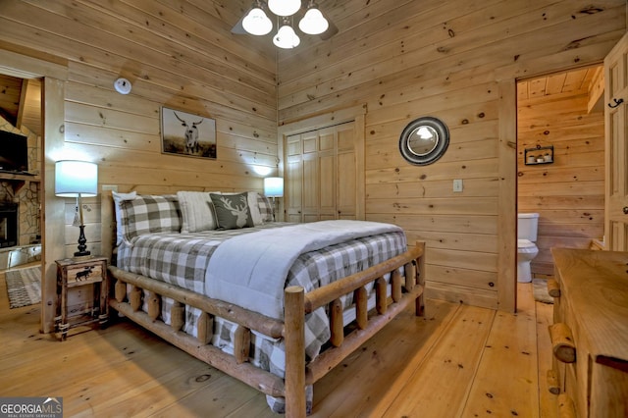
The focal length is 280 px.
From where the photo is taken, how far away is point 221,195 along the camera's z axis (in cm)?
269

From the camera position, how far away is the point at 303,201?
12.6 ft

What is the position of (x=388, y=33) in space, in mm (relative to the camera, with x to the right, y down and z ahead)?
(809, -1912, 3014)

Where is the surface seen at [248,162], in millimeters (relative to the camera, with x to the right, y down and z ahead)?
(-866, -618, 3662)

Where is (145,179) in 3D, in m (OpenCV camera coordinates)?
(-1.65, -0.29, 2.71)

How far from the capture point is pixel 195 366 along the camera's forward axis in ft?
5.44

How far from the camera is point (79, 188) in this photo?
2.03 meters

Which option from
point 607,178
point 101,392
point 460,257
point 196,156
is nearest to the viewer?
point 101,392

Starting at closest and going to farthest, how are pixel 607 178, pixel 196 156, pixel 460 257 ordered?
pixel 607 178, pixel 460 257, pixel 196 156

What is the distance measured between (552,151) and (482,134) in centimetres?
177

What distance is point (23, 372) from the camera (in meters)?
1.58

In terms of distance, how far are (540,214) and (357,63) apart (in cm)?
297

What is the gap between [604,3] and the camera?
1992mm

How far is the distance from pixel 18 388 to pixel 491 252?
10.8 feet

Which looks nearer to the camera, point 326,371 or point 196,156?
point 326,371

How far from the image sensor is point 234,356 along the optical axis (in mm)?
1306

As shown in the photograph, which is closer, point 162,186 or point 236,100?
point 162,186

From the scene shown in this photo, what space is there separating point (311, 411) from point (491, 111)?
2.64 m

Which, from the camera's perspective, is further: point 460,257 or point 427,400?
point 460,257

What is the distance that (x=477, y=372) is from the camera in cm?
154

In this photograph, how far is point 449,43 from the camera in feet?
8.61

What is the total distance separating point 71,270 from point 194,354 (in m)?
1.30

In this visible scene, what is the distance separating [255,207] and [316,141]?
1.32 metres
